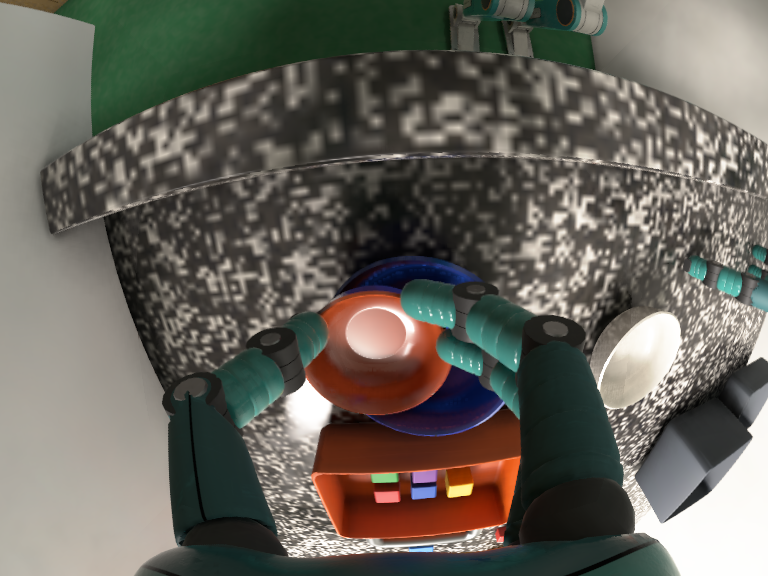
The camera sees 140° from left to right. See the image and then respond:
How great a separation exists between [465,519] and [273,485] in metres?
0.195

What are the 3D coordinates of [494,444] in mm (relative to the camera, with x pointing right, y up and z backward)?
(76, -108, -191)

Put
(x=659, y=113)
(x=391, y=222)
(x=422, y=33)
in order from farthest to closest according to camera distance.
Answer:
(x=422, y=33)
(x=391, y=222)
(x=659, y=113)

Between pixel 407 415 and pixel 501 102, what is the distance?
0.162 meters

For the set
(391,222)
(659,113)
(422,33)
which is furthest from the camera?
(422,33)

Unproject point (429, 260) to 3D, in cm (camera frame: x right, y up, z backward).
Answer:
(1.9, 1.2, -13.1)

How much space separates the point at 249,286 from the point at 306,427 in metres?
0.124

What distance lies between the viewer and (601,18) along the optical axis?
0.411m

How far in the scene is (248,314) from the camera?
192mm

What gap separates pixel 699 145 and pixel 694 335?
22.5 cm

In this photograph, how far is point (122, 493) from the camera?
13.1cm

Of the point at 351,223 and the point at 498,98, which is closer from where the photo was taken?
the point at 498,98

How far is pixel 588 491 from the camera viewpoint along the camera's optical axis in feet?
0.104

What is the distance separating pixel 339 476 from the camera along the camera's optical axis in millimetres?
251

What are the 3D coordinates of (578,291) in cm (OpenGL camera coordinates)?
(13.2, -0.2, -18.6)

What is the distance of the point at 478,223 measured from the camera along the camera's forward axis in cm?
17.0

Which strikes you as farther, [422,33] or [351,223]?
[422,33]

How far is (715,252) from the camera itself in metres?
0.172

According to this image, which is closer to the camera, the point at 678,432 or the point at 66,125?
the point at 66,125

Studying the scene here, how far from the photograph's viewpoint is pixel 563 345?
6.5 cm

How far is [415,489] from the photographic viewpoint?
230 millimetres

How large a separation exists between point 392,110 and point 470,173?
0.078 meters

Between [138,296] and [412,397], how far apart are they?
8.21 inches
